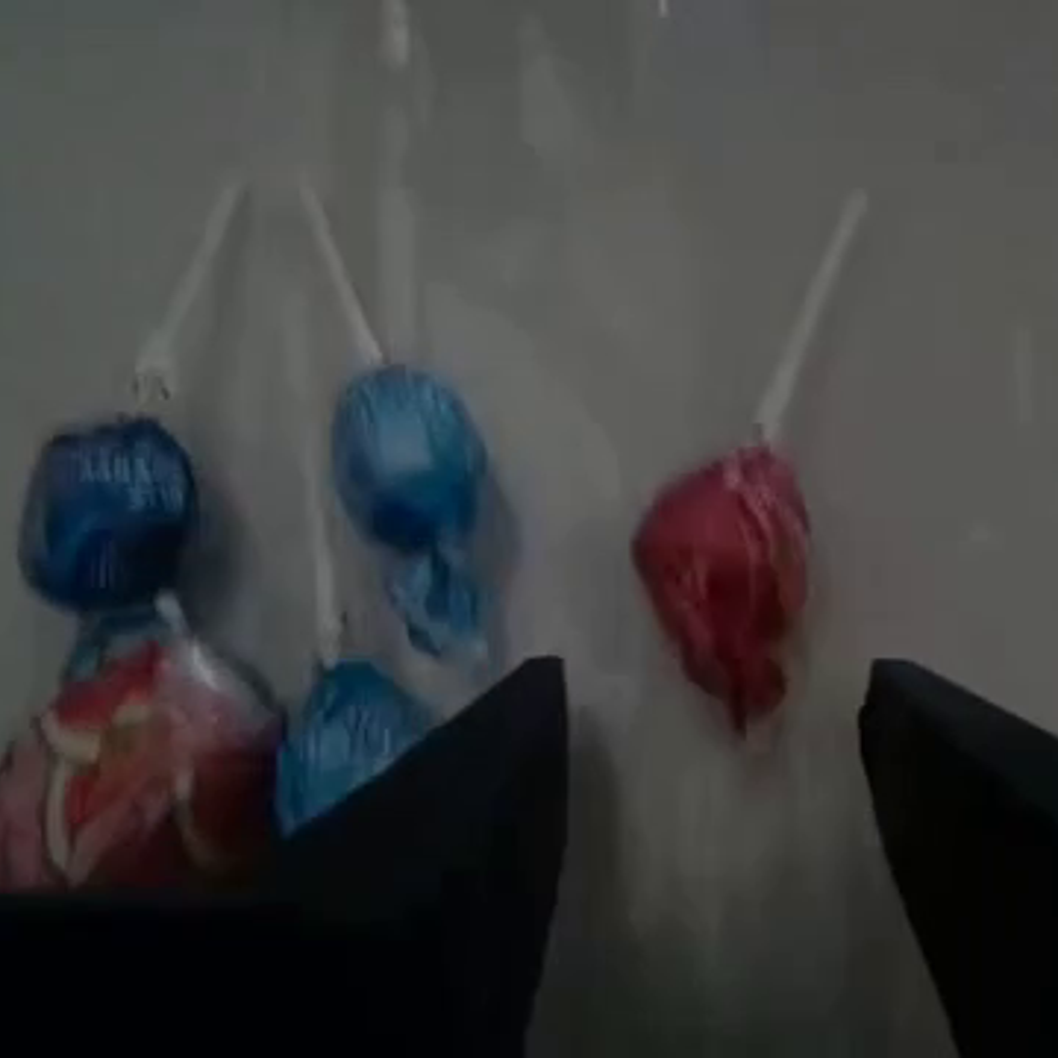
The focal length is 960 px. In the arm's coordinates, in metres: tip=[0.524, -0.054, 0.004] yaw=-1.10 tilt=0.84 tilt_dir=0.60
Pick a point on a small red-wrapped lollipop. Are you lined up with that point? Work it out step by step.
Small red-wrapped lollipop: pixel (724, 577)
Going straight down, the gripper lands at: (731, 695)
Error right in the image: about 0.001 m
Error up in the image: about 0.010 m
Image right, in the arm's axes = (cos(yaw), sin(yaw)) = (cos(-1.10), sin(-1.10)) = (0.454, -0.891)
Image up, in the arm's axes = (-sin(yaw), cos(yaw)) = (0.891, 0.454)
Move = error right * image right + error up * image up = 0.001 * (0.454, -0.891) + 0.010 * (0.891, 0.454) = (0.009, 0.004) m
Target = tip + move = (0.524, -0.054) + (0.009, 0.004) = (0.533, -0.050) m
Distance to move = sqrt(0.009^2 + 0.004^2) = 0.010 m
Lined up (within 0.02 m)? 0.010 < 0.02, so yes
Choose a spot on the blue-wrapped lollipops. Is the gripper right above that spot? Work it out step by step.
Blue-wrapped lollipops: pixel (409, 471)
Going straight down, the gripper lands at: (731, 695)
Error right in the image: about -0.036 m
Error up in the image: about 0.025 m
Image right, in the arm's axes = (cos(yaw), sin(yaw)) = (cos(-1.10), sin(-1.10)) = (0.454, -0.891)
Image up, in the arm's axes = (-sin(yaw), cos(yaw)) = (0.891, 0.454)
Move = error right * image right + error up * image up = -0.036 * (0.454, -0.891) + 0.025 * (0.891, 0.454) = (0.006, 0.043) m
Target = tip + move = (0.524, -0.054) + (0.006, 0.043) = (0.530, -0.011) m
Distance to move = sqrt(0.006^2 + 0.043^2) = 0.043 m
Lined up (within 0.02 m)? 0.043 >= 0.02, so no
